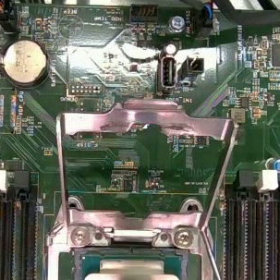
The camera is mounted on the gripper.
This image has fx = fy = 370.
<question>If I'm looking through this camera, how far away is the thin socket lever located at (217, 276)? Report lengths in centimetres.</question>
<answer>The thin socket lever located at (217, 276) sits about 16.9 cm away.</answer>
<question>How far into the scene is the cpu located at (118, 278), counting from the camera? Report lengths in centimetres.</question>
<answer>Its depth is about 15.9 cm.</answer>
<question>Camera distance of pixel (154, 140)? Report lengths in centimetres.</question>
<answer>Roughly 17.4 cm.</answer>
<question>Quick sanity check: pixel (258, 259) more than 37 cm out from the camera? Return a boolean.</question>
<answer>false</answer>
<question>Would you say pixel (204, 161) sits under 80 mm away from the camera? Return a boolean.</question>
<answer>false</answer>
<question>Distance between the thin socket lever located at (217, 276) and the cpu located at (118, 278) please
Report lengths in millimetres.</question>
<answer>46 mm</answer>
